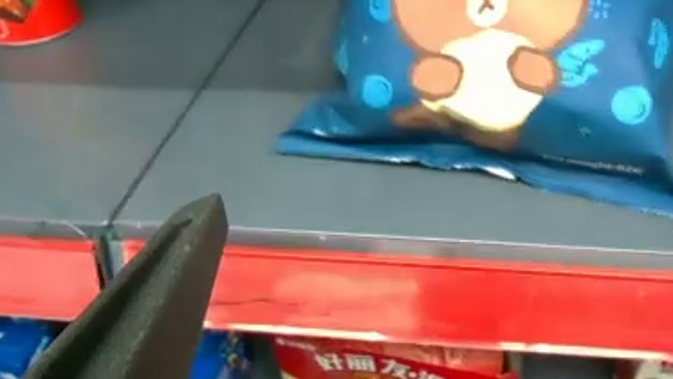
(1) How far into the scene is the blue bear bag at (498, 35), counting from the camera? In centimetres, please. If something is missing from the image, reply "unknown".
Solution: The depth is 27.0 cm.
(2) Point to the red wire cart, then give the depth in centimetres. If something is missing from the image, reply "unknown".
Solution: unknown
